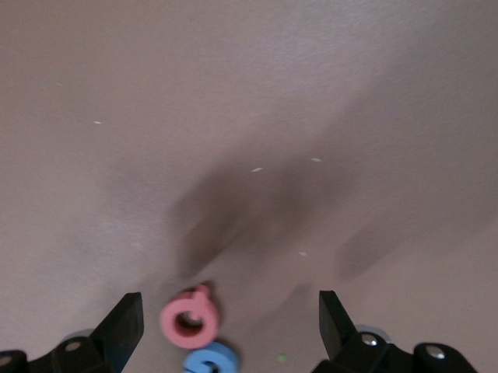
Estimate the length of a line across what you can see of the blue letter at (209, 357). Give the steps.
Actual span ≈ 3.2 cm
Edge pixels: (186, 357), (238, 357)
Span in the image = 238 - 186 = 52 px
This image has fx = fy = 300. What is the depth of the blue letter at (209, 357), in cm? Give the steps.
Distance = focal length · actual span / span in the image = 300 · 3.2 / 52 = 18.5 cm
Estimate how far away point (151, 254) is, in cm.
17.5
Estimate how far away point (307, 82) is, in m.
0.150
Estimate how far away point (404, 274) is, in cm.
16.8
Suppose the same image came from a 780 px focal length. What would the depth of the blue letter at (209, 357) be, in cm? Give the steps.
Distance = focal length · actual span / span in the image = 780 · 3.2 / 52 = 48.0 cm
